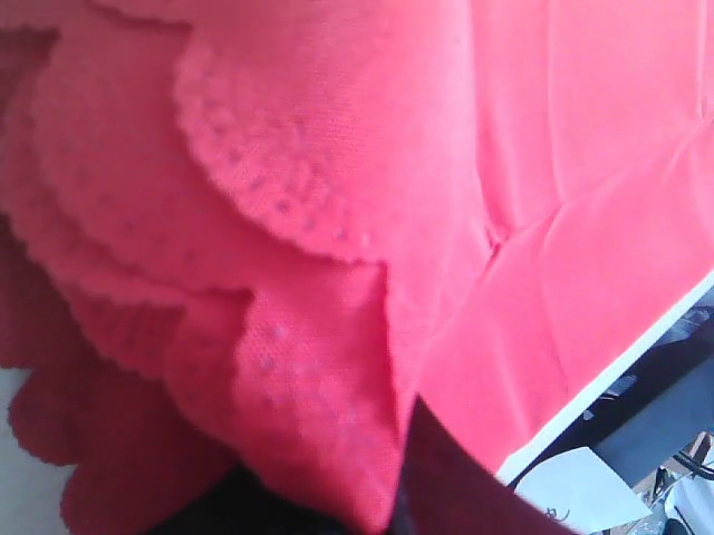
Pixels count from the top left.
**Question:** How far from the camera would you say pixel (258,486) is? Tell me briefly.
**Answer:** Looks like 6.8 centimetres.

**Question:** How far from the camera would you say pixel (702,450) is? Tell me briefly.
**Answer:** Looks like 53.1 centimetres.

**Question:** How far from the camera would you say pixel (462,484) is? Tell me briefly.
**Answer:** Looks like 7.0 centimetres.

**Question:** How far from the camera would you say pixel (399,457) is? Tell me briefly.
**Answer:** Looks like 7.6 centimetres.

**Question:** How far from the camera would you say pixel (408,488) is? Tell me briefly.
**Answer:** Looks like 6.8 centimetres.

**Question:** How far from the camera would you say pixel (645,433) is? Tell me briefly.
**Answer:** Looks like 48.4 centimetres.

